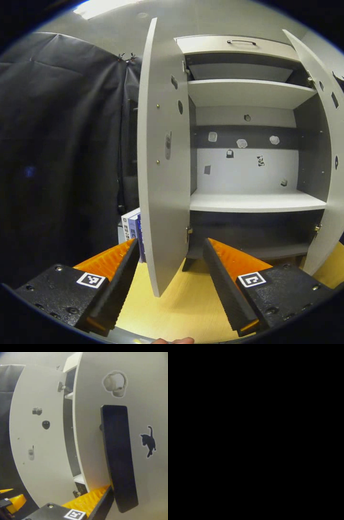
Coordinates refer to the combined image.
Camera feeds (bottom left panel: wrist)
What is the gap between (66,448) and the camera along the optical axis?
0.565m

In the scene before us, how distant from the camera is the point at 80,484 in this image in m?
0.589

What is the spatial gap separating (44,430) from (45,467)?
16.4 cm

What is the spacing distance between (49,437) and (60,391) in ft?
0.810

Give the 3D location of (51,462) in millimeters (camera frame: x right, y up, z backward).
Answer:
(-153, -123, -479)

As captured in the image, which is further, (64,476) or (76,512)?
(64,476)

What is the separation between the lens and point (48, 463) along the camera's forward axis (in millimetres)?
466

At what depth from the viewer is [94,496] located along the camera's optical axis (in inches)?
4.49

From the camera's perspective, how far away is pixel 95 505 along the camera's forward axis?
0.096 m

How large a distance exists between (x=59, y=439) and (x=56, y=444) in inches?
1.23

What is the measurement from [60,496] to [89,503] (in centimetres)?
45.9

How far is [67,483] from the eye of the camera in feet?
1.702

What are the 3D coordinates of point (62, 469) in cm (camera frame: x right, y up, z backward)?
(-11.4, -16.8, -51.5)

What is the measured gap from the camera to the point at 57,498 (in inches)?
17.94

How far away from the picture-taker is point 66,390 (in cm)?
55.4
